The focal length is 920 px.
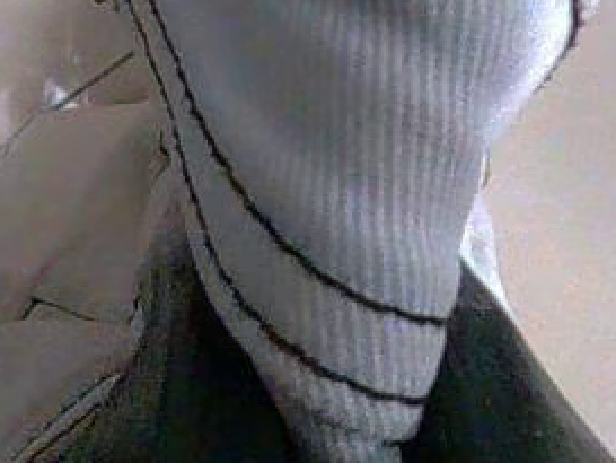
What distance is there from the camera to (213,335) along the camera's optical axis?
0.211 ft

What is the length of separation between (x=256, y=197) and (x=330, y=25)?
0.041ft

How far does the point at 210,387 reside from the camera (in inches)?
2.41

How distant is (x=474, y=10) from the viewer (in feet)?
0.18

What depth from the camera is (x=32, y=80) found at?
60.0cm

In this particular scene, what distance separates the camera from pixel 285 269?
6.1 cm

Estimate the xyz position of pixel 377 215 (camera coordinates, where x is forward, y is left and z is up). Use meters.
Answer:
(0.058, -0.004, 0.001)

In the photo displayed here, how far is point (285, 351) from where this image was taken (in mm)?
61

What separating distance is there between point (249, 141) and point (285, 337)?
0.01m

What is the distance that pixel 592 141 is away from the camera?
63.8cm

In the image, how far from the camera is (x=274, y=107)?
0.06m

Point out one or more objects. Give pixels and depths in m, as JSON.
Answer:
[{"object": "grey ribbed garment", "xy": [344, 82], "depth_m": 0.057}]

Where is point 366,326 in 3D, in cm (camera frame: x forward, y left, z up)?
(6.0, -0.4, -0.6)
